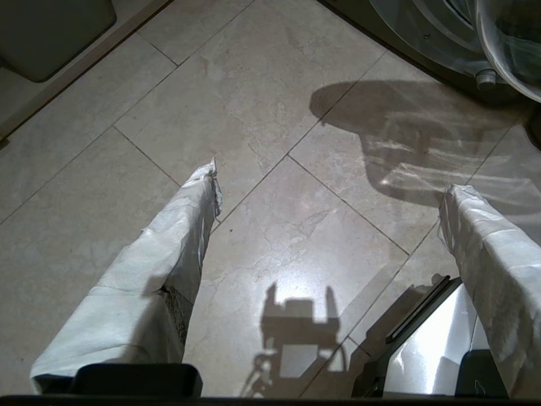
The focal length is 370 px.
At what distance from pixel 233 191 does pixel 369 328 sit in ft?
1.323

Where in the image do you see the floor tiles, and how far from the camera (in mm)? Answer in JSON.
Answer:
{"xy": [274, 113], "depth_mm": 858}

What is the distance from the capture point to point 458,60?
1.541 ft

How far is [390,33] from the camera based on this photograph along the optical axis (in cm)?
83.9

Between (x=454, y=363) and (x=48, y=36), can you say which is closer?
(x=454, y=363)

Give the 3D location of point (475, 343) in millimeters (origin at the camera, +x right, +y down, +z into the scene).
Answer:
(271, 185, 462)

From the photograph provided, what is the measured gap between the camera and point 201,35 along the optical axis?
36.41 inches

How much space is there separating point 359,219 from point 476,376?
0.389 m

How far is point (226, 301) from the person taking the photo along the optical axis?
0.749 m

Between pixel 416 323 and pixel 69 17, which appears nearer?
pixel 416 323

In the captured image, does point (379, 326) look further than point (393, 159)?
No

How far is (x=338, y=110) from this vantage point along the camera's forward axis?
85.1 centimetres

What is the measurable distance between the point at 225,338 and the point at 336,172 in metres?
0.416

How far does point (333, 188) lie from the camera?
0.802m

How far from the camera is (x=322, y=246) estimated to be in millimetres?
769

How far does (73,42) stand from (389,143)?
0.731 meters

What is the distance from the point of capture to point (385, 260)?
753 millimetres

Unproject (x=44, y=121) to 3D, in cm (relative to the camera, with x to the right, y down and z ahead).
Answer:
(-51.5, -18.6, 87.5)
